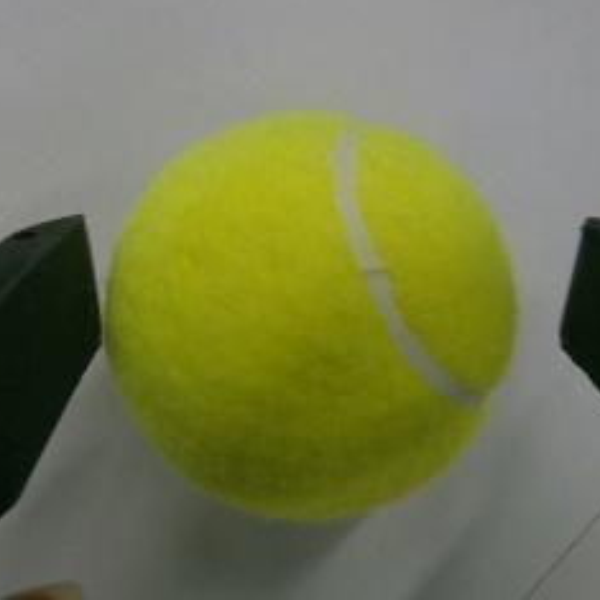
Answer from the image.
The yellow tennis ball less wide than 10 cm?
Answer:
yes
depth of the yellow tennis ball
Give it in centimetres. Tell me briefly.
Answer:
The yellow tennis ball sits about 6.5 cm away.
